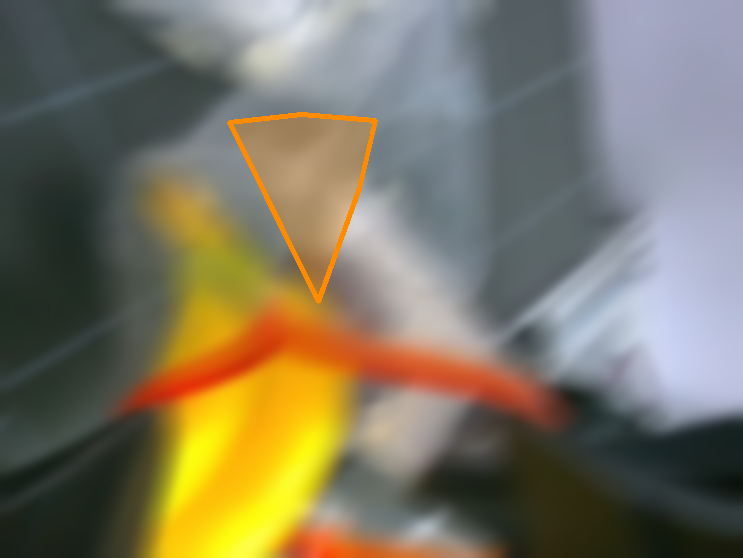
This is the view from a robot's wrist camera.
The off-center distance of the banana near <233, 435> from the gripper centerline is 3.3 centimetres to the left.
